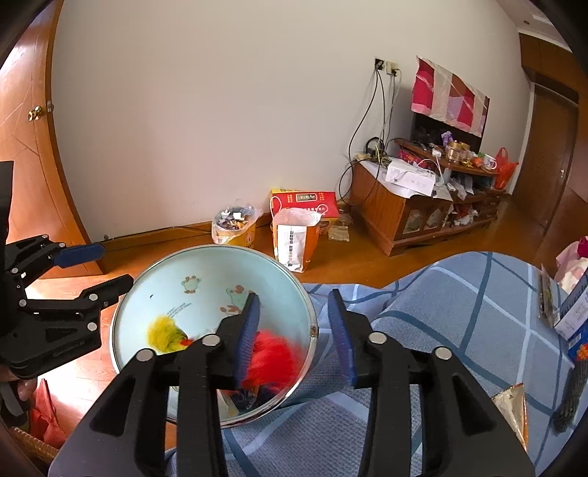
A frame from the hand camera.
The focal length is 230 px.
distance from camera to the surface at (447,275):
242 millimetres.
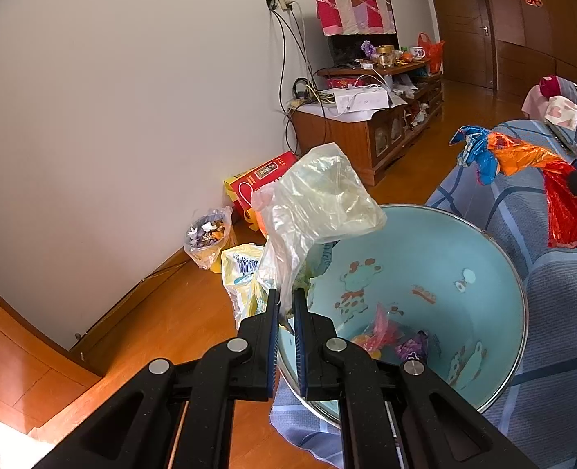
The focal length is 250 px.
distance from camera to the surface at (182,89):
887 millimetres.
